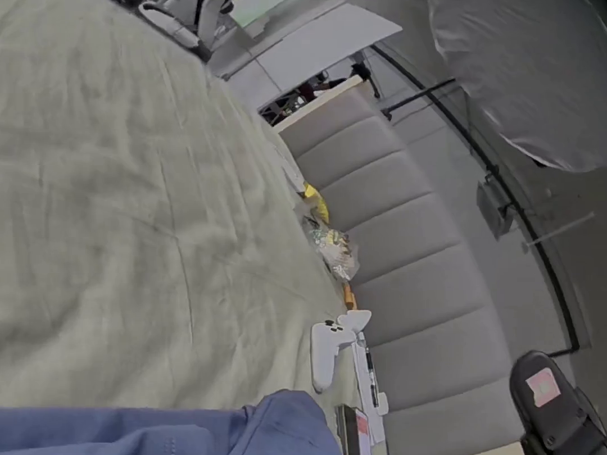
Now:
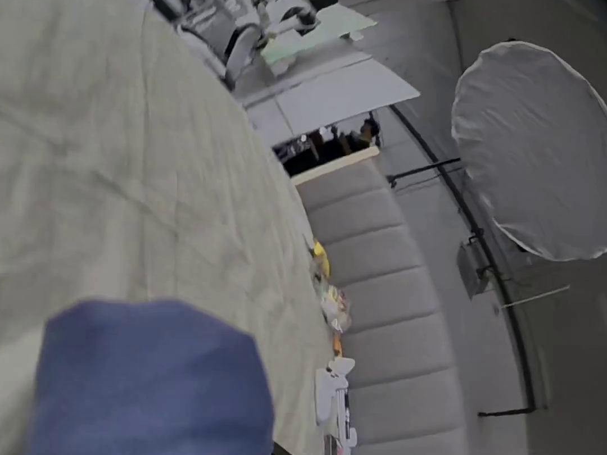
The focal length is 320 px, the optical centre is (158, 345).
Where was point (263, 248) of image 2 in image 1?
[211, 183]
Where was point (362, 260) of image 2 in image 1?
[364, 197]
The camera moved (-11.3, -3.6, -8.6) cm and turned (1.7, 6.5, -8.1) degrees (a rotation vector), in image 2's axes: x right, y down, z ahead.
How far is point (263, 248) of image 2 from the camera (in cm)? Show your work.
Match in image 1: (211, 183)
Lens distortion: too large to triangulate
Depth ≈ 47.2 cm
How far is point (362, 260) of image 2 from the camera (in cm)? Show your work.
Match in image 1: (364, 197)
Lens distortion: too large to triangulate
Depth ≈ 84.1 cm
